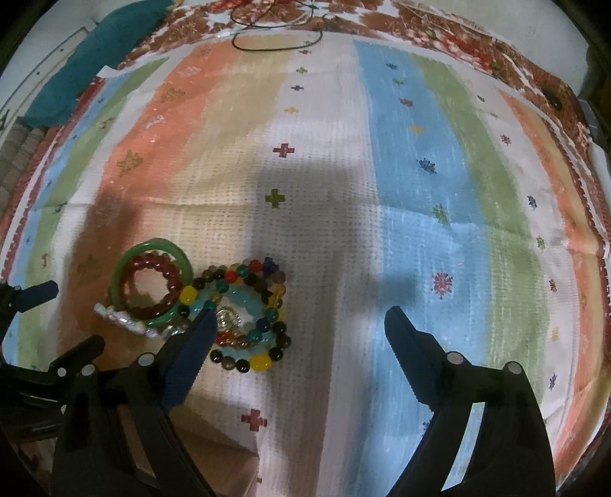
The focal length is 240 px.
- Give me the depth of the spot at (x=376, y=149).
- Approximately 8.0 in.
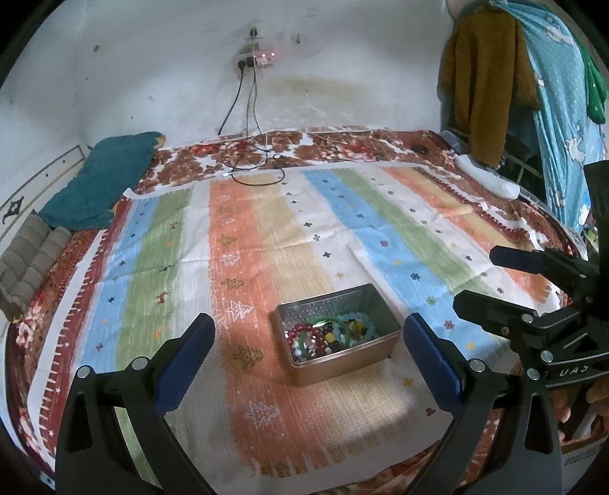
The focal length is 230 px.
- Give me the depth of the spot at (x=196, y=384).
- Approximately 9.6 in.
